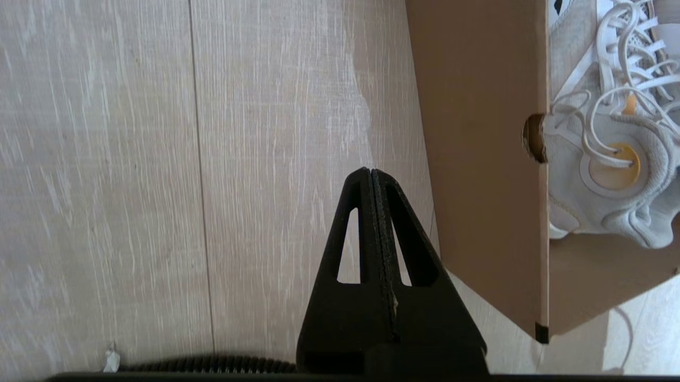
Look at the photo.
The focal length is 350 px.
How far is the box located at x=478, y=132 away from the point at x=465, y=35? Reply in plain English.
Going straight from the box located at x=478, y=132 to the point at x=465, y=35 covers 6.2 centimeters.
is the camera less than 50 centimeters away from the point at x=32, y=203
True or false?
True
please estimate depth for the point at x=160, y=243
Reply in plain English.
The range from the camera to the point at x=160, y=243 is 24.4 centimeters.
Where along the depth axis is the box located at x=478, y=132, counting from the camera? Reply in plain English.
The depth of the box located at x=478, y=132 is 22.9 centimeters.
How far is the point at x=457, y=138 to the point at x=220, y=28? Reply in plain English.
Measured point to point, the point at x=457, y=138 and the point at x=220, y=28 are 17.9 centimeters apart.
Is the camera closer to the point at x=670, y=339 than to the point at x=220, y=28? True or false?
False
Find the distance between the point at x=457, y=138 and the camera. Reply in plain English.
In camera coordinates, the point at x=457, y=138 has a depth of 25.2 centimeters.
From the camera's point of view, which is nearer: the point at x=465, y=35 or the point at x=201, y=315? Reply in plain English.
Comparing the point at x=465, y=35 and the point at x=201, y=315, the smaller distance from the camera belongs to the point at x=465, y=35.
